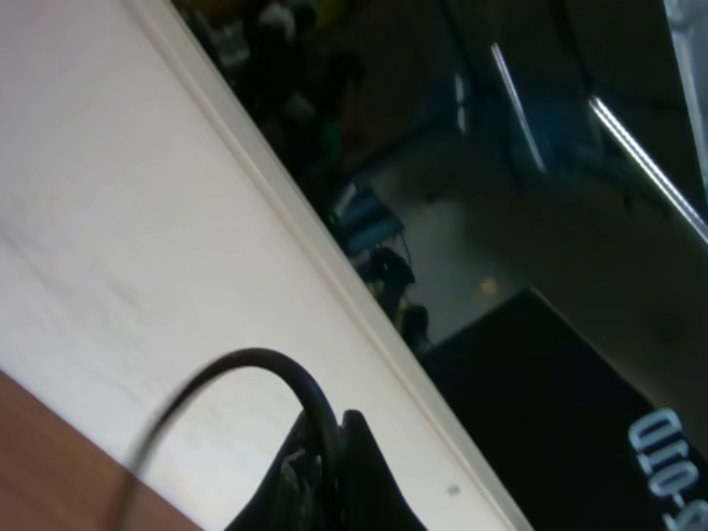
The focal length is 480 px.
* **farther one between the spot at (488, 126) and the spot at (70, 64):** spot at (488, 126)
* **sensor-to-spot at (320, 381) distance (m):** 0.605
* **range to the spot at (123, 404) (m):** 0.574
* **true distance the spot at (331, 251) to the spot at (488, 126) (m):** 1.570
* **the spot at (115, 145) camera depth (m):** 0.449
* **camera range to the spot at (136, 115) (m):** 0.442
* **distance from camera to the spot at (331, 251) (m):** 0.551
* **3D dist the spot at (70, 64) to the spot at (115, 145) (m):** 0.077
